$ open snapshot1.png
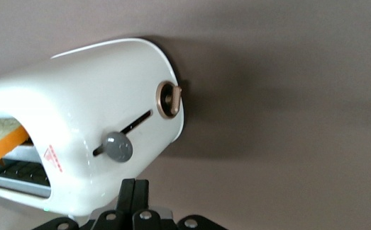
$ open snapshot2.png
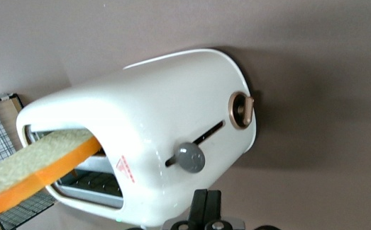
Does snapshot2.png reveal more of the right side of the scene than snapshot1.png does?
no
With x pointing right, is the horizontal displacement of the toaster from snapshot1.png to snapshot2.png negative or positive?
positive
